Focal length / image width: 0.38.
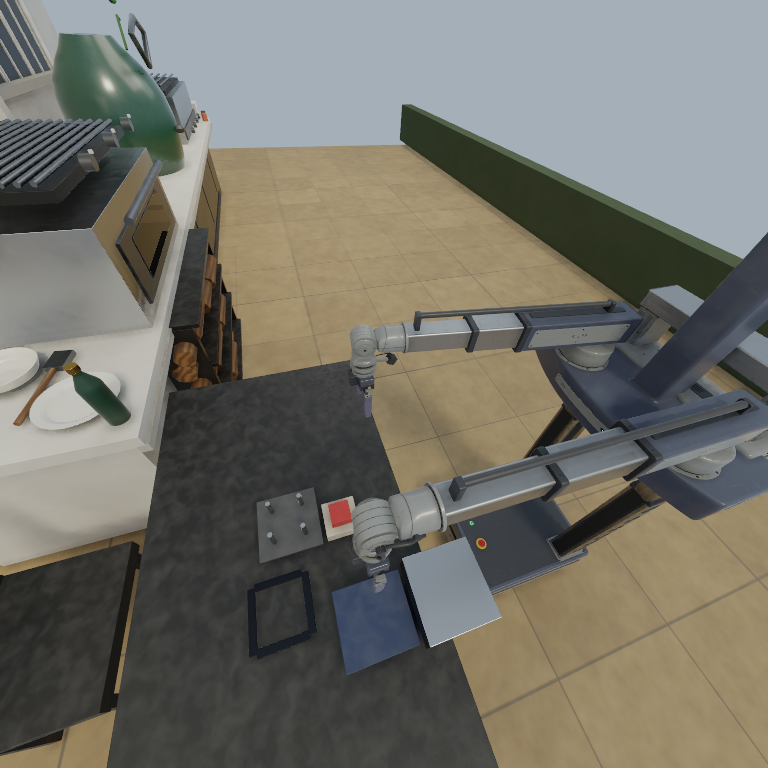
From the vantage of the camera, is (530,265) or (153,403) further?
(530,265)

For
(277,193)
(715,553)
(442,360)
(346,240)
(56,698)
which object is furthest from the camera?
(277,193)

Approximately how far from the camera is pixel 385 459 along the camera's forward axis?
1261mm

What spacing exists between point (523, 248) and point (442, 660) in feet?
15.143

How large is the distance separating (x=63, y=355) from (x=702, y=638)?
10.239 ft

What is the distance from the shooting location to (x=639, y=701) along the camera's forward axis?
53.79 inches

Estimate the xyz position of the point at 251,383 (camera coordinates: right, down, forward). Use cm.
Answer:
(-62.2, -0.2, 149.4)

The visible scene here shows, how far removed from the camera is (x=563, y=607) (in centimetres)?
158.1

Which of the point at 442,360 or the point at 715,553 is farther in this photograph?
the point at 442,360

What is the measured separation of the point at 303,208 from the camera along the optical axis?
487.4cm

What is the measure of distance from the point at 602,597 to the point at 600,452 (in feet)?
5.292

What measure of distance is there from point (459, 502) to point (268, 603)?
78.1 centimetres

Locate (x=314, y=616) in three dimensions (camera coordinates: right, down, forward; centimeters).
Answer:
(-19.9, 66.5, 91.1)

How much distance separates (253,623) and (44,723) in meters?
0.700

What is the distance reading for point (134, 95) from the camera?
2.448 meters

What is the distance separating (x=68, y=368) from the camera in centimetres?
92.2

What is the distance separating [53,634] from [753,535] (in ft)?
11.019

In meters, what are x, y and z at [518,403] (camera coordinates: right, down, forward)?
(1.037, 0.150, 2.455)

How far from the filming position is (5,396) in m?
1.162

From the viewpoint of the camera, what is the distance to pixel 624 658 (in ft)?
4.790

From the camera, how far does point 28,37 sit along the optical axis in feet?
15.282

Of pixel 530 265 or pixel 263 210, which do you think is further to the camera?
pixel 263 210

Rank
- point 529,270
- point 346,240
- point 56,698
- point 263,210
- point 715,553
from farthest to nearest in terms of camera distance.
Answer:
1. point 263,210
2. point 346,240
3. point 529,270
4. point 715,553
5. point 56,698
